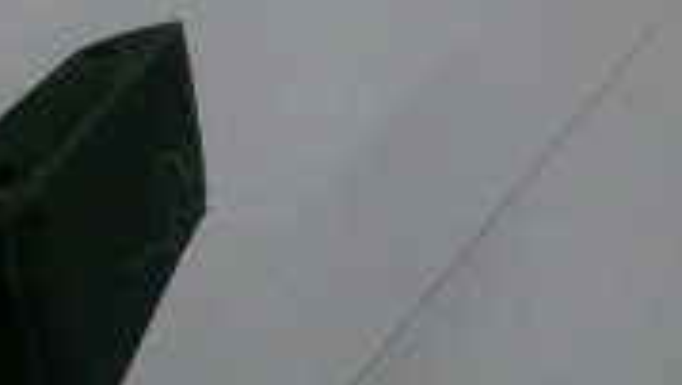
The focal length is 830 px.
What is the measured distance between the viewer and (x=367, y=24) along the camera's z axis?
0.232 metres

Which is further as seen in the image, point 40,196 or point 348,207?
point 348,207

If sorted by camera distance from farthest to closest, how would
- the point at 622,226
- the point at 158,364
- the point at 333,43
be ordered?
the point at 333,43
the point at 622,226
the point at 158,364

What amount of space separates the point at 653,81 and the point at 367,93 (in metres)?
0.083

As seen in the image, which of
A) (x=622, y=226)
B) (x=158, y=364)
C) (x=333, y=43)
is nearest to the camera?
(x=158, y=364)

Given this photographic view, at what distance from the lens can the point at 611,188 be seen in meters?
0.211

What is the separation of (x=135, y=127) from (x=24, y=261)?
0.80 inches

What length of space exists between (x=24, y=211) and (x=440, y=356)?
5.08 inches

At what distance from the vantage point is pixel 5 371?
0.265ft

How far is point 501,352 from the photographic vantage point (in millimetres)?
189

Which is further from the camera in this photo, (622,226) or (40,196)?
(622,226)

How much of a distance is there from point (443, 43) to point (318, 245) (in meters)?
0.071

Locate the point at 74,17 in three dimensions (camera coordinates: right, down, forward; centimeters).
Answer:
(-6.9, -4.6, 22.8)

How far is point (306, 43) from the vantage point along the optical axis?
8.97 inches

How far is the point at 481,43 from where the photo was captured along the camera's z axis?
231mm

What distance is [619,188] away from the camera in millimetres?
211

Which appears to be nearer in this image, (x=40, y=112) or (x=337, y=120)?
(x=40, y=112)

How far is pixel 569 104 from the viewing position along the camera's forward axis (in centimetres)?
22.3

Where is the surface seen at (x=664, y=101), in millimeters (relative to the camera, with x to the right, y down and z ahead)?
(93, -26, 225)

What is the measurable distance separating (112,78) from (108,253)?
0.060 feet

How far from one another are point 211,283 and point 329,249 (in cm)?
2.8

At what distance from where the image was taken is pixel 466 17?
23.6 centimetres

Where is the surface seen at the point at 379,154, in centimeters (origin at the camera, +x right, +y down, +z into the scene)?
(1.0, -1.0, 21.2)
